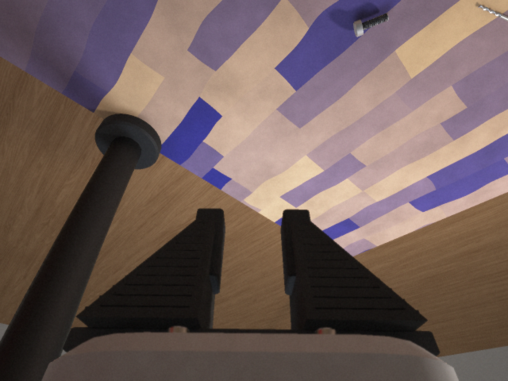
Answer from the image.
the drill bit at (494, 13) distance along gripper axis (centimetres) = 26.6
the spot at pixel (315, 156) vs the bolt at (368, 24) gripper proximity = bolt at (368, 24)
L/R of the drill bit at (494, 13) w.r.t. gripper = right
the spot at pixel (446, 36) separation from fingertips (centimetres) = 34.3
sensor-to-spot at pixel (376, 105) distance (centimetres) = 37.9
side offset from the jaws to the spot at pixel (376, 105) (centimetres; positive means right) = +16.1
